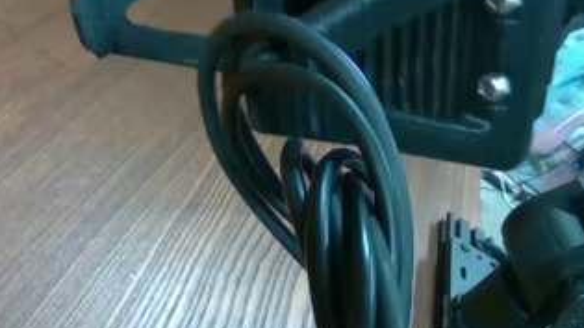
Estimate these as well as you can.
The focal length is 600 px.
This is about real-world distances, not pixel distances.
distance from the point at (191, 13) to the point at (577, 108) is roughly 2168 mm
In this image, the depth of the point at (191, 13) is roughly 641 mm.
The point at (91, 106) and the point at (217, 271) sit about 160 mm from each other.
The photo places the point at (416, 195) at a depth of 612 mm.
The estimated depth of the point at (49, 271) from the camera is 365 mm.
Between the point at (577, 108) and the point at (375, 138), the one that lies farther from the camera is the point at (577, 108).
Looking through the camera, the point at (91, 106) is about 478 mm away.
